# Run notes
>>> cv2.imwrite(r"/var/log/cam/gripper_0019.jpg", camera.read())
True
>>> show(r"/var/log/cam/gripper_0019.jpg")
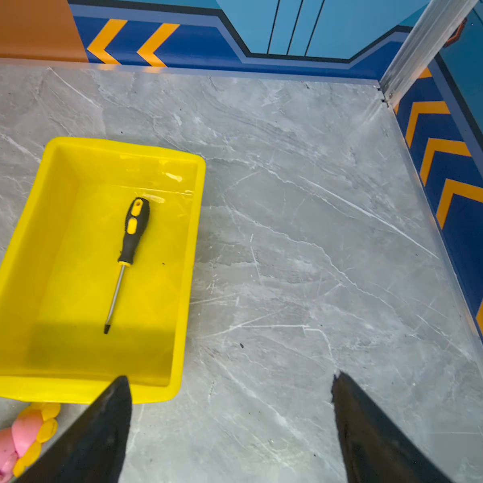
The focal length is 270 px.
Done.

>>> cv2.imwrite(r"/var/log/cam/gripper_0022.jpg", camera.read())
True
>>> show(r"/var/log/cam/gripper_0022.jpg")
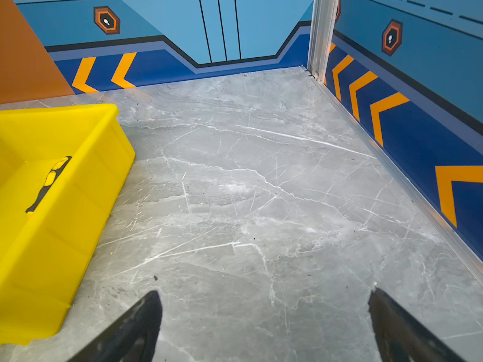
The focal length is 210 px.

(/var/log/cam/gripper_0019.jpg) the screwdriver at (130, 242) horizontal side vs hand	left
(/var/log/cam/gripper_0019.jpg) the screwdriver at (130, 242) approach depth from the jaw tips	22.6 centimetres
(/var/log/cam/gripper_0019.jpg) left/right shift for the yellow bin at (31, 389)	left 16.1 centimetres
